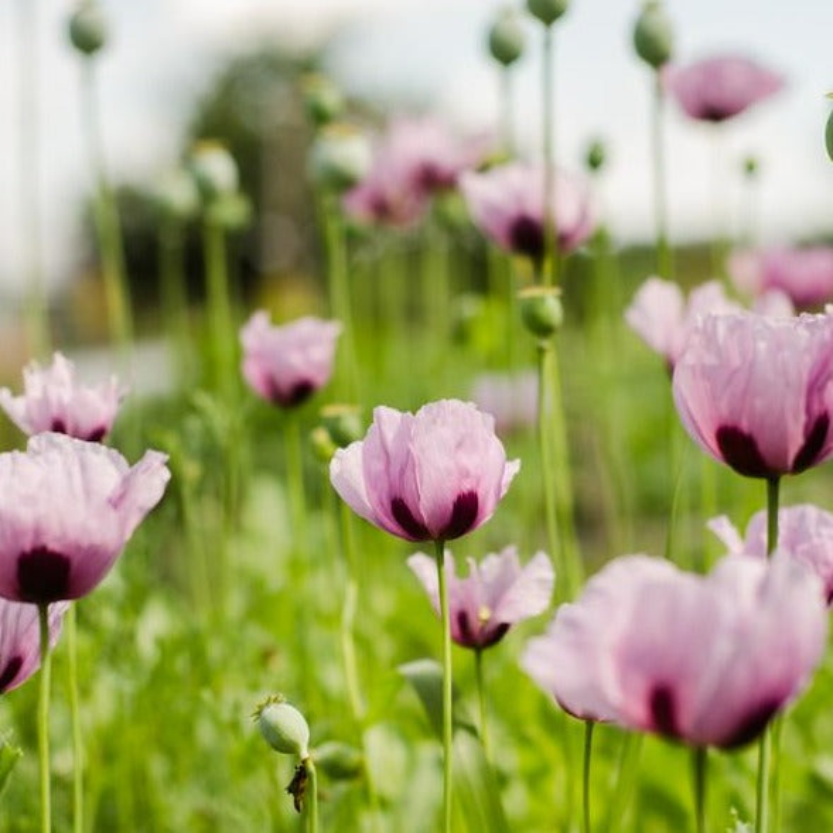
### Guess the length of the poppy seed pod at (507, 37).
0.1 ft

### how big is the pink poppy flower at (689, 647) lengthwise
0.3 ft

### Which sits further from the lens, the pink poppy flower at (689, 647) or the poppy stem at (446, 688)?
the poppy stem

